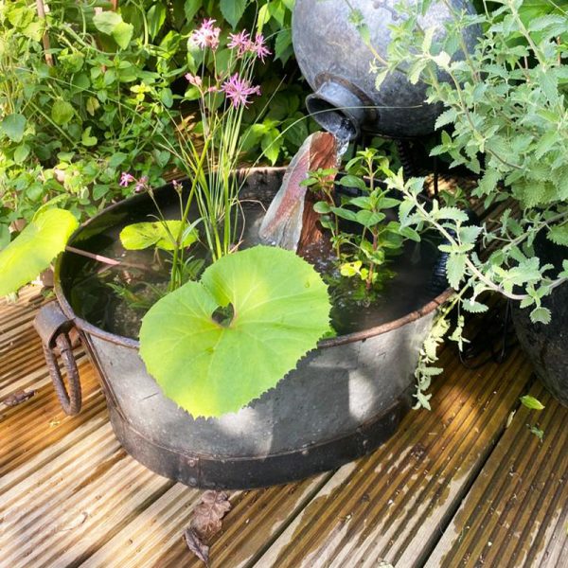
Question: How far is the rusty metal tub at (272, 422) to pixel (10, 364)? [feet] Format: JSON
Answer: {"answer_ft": 1.9}

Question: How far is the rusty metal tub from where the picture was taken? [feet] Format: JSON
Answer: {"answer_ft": 4.3}

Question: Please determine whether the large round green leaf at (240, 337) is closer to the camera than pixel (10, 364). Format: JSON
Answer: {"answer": true}

